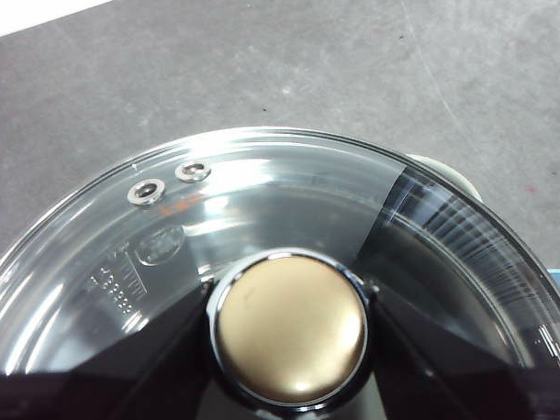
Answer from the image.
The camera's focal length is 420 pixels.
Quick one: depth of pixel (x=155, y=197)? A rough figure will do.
From the lens, pixel (x=155, y=197) is about 17 centimetres away.
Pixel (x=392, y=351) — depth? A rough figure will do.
The estimated depth of pixel (x=392, y=351) from the camera is 11 centimetres.
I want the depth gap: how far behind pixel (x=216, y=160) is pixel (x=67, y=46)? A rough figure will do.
How much farther pixel (x=67, y=46) is than pixel (x=216, y=160) from the camera: 32 centimetres.
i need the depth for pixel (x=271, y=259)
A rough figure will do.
The distance from the camera to pixel (x=271, y=259) is 11 centimetres.
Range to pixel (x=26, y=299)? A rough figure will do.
From the viewpoint of this photo, pixel (x=26, y=299) is 15 centimetres away.
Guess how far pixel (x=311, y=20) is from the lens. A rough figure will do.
Along the camera's viewing axis, pixel (x=311, y=20) is 55 centimetres out.
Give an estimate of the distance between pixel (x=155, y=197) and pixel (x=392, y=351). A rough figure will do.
A string stretched from pixel (x=155, y=197) to pixel (x=392, y=351) would measure 11 centimetres.
